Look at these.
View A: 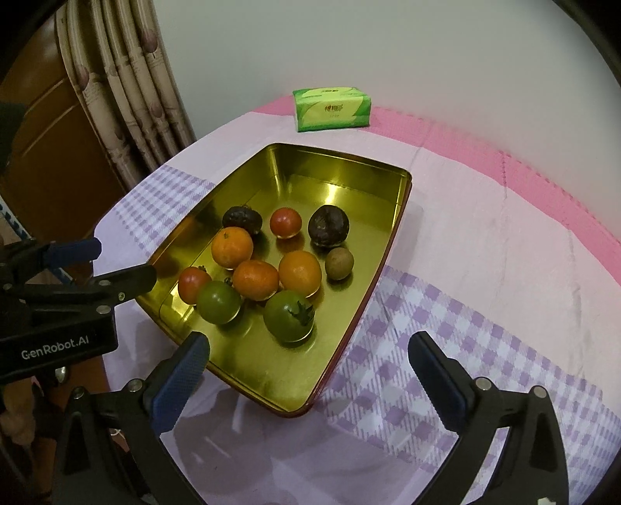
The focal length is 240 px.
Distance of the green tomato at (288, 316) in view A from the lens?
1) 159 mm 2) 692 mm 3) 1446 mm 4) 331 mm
1) 159 mm
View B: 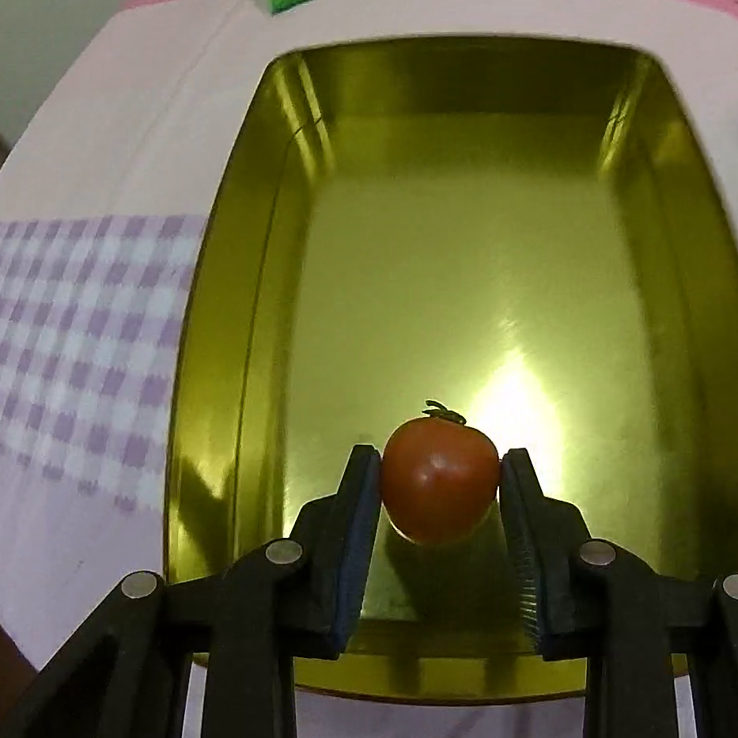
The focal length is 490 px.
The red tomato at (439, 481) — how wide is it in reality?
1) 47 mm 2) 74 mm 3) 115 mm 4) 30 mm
4) 30 mm
